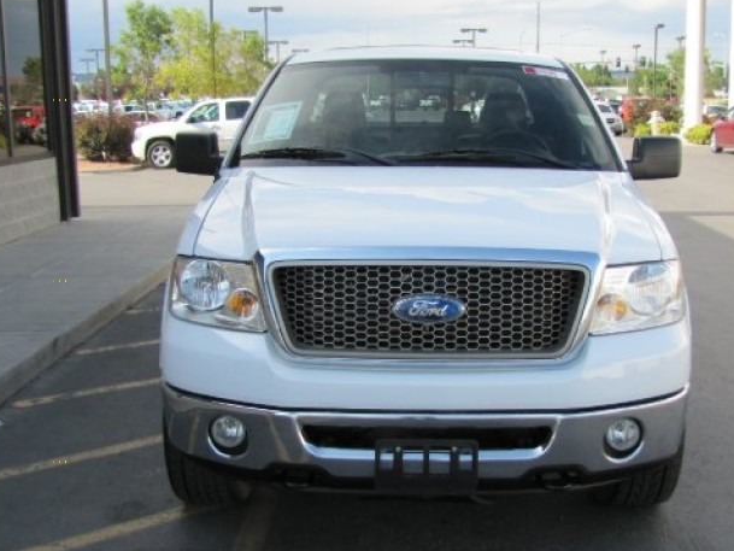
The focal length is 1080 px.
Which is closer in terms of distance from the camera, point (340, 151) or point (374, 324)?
point (374, 324)

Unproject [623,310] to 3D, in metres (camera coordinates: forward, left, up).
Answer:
(3.72, -0.89, -0.12)

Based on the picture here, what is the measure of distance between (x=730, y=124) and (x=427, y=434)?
29.4 metres

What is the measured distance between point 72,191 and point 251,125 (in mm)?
9865

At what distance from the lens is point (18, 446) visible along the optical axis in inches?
216

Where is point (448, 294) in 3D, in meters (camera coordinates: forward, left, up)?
(3.65, -0.28, -0.07)

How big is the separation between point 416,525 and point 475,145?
1742 millimetres

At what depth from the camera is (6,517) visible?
456cm

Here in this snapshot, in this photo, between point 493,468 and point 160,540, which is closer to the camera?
point 493,468

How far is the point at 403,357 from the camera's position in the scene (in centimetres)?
365

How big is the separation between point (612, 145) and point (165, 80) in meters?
59.1

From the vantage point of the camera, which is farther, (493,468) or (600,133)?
(600,133)

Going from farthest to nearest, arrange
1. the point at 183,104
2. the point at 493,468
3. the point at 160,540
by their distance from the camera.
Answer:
the point at 183,104
the point at 160,540
the point at 493,468

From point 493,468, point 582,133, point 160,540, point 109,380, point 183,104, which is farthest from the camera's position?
point 183,104

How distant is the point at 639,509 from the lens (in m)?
4.42

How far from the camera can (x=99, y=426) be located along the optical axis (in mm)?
5769

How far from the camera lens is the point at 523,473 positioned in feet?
11.5

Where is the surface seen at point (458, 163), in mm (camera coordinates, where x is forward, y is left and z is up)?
(4783, -406, 494)

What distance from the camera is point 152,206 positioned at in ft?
55.6

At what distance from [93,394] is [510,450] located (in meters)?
3.50

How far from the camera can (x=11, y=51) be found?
12957 mm

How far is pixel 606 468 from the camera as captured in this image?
3.60 metres

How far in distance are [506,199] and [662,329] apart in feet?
2.61
